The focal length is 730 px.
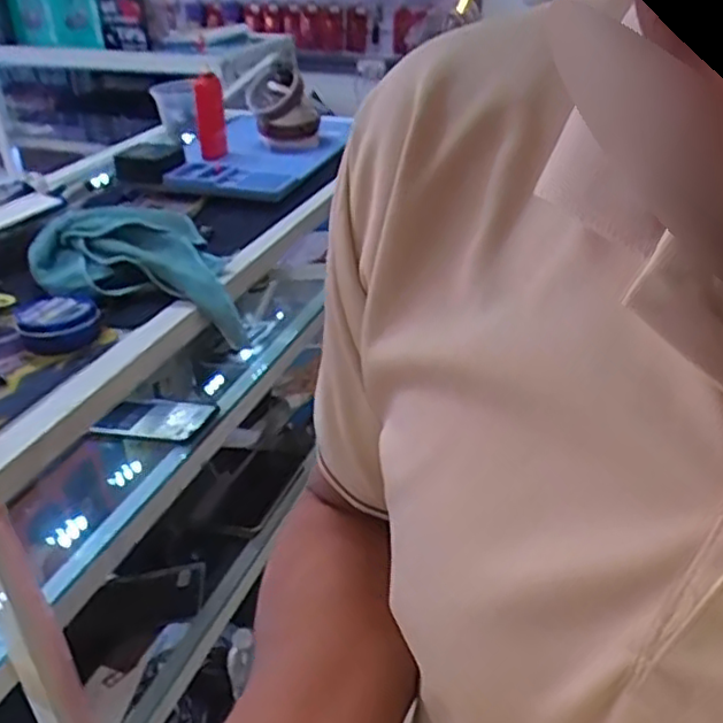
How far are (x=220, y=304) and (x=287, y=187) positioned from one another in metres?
0.272

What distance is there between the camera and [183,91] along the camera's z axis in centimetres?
114.9

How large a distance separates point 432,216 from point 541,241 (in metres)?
0.043

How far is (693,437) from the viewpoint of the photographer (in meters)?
0.169

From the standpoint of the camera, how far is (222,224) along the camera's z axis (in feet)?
2.632

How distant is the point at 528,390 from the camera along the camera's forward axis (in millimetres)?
212

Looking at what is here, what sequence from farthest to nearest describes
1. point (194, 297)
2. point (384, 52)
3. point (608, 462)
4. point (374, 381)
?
point (384, 52) → point (194, 297) → point (374, 381) → point (608, 462)

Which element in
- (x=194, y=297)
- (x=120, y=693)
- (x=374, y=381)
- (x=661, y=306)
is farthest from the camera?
(x=120, y=693)

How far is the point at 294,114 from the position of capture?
39.81 inches

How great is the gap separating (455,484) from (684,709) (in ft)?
0.281

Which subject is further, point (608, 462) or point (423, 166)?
point (423, 166)

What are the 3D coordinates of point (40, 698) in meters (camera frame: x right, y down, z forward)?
(-0.265, 0.278, 0.606)

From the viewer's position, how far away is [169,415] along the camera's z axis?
84.5cm

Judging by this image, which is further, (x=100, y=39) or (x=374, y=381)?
(x=100, y=39)

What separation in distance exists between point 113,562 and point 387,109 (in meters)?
0.564

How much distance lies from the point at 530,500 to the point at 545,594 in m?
0.025

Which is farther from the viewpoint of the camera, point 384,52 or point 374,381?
point 384,52

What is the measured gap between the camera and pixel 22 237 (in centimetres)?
72.6

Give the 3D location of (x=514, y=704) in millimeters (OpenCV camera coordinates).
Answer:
(44, 98, 210)

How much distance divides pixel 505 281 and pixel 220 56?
1853 millimetres

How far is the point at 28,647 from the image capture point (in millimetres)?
580

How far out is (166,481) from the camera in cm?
76.3

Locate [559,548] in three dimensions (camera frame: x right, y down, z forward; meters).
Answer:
(0.053, 0.050, 0.197)
